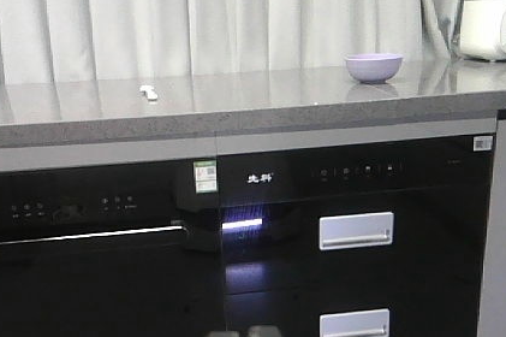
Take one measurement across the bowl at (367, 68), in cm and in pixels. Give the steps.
Actual size ≈ 11.2 cm
Endpoints: (347, 68), (398, 68)
Size in the image = 398 - 347 = 51 px
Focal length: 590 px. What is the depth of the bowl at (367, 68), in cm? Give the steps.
Depth = focal length * actual size / size in the image = 590 * 11.2 / 51 = 129.6 cm
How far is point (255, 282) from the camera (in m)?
1.29
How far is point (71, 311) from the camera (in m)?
1.25
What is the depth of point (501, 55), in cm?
162.3
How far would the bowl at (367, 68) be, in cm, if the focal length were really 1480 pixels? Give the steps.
Depth = focal length * actual size / size in the image = 1480 * 11.2 / 51 = 325.0 cm
